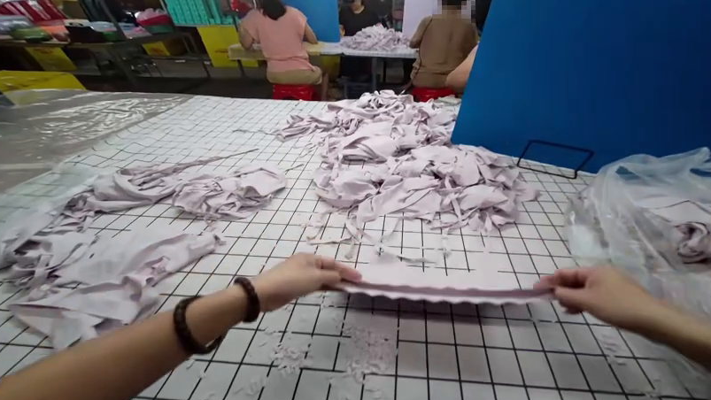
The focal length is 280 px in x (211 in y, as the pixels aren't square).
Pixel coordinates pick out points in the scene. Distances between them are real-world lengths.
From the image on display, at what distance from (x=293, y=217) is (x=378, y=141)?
372 millimetres

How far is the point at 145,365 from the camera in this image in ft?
0.85

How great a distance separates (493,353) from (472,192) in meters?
0.37

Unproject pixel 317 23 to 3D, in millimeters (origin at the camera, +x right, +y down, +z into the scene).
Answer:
(-300, -1927, 2259)

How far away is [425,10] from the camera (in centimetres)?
198.3

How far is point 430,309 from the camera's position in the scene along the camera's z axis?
1.351 ft

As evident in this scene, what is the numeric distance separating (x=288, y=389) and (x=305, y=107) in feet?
3.64

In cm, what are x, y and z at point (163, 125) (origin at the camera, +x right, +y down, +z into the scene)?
(-64.8, -34.2, 100.6)

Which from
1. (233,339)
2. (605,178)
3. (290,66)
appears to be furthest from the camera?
(290,66)

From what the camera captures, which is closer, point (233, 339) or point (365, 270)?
point (233, 339)

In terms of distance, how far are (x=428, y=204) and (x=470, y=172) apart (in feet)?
0.44

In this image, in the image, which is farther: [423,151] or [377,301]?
[423,151]

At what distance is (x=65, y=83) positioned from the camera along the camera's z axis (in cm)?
165.6

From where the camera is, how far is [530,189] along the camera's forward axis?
2.090 ft

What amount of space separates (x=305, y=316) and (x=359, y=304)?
0.259 feet

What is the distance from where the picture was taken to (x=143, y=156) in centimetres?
83.4

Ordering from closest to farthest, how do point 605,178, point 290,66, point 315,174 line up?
point 605,178 < point 315,174 < point 290,66

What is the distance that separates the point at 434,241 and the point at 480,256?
0.09 meters

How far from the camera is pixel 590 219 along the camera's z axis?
0.50 meters

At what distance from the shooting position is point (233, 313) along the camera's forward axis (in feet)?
0.94

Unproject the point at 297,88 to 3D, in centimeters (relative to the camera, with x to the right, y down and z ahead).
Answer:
(-45.9, -119.5, 226.0)

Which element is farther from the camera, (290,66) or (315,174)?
(290,66)

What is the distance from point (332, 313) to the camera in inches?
16.33
